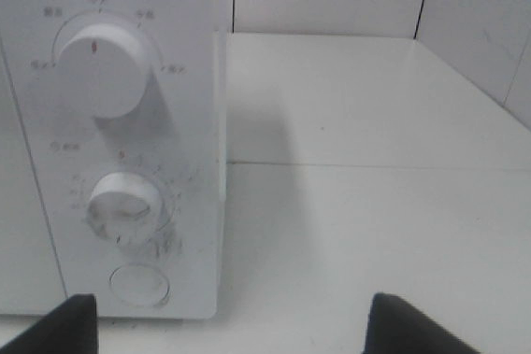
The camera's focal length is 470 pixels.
- need width of the round button @ (141, 285)
(Unit: inches) Just the number.
= 1.4
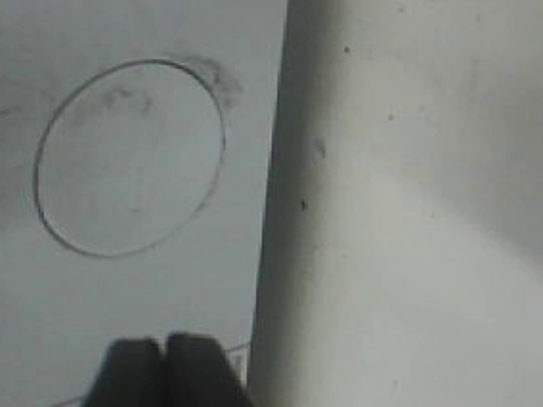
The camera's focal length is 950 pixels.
- need width of the flush round button @ (130, 149)
(Unit: inches) Just the number.
= 1.4
